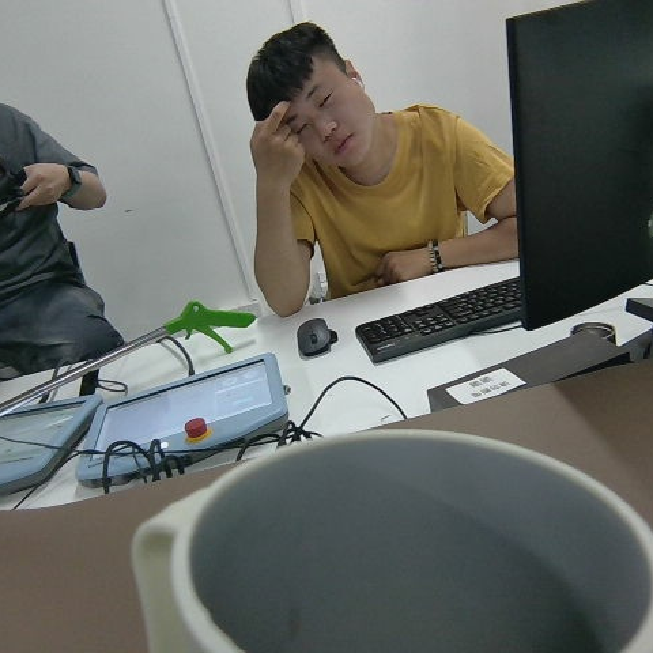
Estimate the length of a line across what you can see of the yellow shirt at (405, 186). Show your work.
Actual size ~ 42.2 cm
Edge pixels: (310, 241), (487, 140)
Size in the image = sqrt((487 - 310)**2 + (241 - 140)**2) = 204 px
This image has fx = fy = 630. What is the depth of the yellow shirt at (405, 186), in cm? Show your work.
Distance = focal length * actual size / size in the image = 630 * 42.2 / 204 = 130.3 cm
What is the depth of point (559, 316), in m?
0.698
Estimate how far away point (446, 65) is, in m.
2.351
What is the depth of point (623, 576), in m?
0.122
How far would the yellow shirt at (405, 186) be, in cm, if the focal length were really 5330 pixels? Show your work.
Distance = focal length * actual size / size in the image = 5330 * 42.2 / 204 = 1102.6 cm
